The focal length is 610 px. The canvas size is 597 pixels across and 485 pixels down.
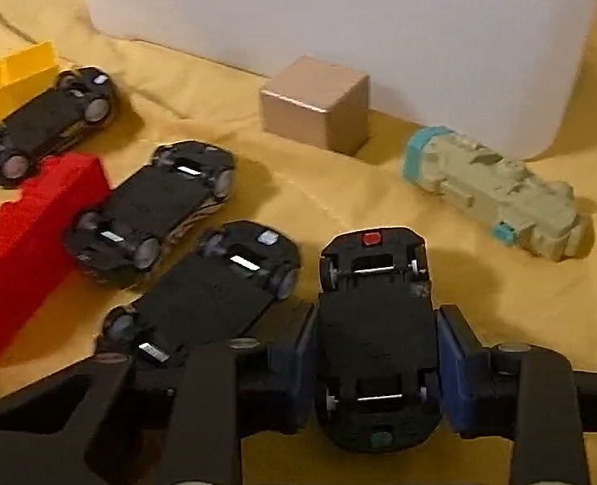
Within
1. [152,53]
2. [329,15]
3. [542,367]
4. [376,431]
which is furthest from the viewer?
[152,53]

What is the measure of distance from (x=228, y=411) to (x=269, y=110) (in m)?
0.150

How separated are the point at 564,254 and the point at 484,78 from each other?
67 mm

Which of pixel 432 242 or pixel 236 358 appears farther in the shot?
pixel 432 242

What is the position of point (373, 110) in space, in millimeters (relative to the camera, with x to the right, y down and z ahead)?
(29, -52, 234)

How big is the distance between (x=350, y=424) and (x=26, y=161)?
155 mm

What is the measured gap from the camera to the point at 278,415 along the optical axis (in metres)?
0.099

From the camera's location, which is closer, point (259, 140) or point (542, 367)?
point (542, 367)

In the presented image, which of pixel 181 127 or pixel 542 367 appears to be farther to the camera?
pixel 181 127

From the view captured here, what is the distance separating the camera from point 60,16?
0.300m

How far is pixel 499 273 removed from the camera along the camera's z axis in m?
0.179

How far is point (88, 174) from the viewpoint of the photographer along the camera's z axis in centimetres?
18.9

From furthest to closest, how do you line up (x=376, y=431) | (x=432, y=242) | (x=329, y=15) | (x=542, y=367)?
1. (x=329, y=15)
2. (x=432, y=242)
3. (x=376, y=431)
4. (x=542, y=367)

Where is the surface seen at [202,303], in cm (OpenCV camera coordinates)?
(-2.6, 1.6, 16.0)

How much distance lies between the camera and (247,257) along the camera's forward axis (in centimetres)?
17.2

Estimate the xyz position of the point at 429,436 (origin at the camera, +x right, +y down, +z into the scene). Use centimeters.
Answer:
(2.7, 4.3, 12.6)

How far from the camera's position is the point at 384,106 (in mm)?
230

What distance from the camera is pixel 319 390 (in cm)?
13.0

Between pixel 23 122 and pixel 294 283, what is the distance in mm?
131

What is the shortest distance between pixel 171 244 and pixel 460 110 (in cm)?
11.3

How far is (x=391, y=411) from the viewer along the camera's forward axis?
4.98 inches

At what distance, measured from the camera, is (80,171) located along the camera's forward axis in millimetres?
187

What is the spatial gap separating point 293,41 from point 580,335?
0.500 ft
